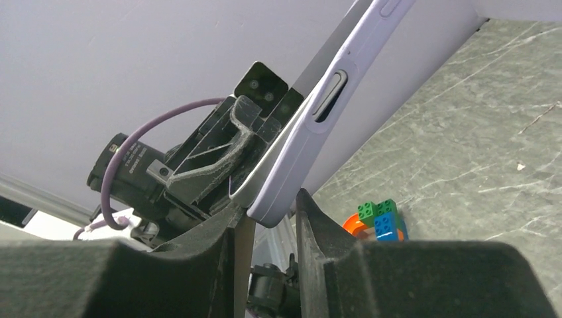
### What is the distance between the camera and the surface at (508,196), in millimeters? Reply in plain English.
The z-distance from the camera to the surface at (508,196) is 434 millimeters.

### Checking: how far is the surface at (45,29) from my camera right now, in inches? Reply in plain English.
Measured from the camera, the surface at (45,29) is 21.4 inches away.

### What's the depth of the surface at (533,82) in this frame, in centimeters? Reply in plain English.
Looking through the camera, the surface at (533,82) is about 50.4 centimeters away.

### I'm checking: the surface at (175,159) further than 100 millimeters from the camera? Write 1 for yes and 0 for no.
1

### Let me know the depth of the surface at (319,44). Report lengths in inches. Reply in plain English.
Measured from the camera, the surface at (319,44) is 25.9 inches away.

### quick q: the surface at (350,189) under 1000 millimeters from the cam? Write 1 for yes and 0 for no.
1

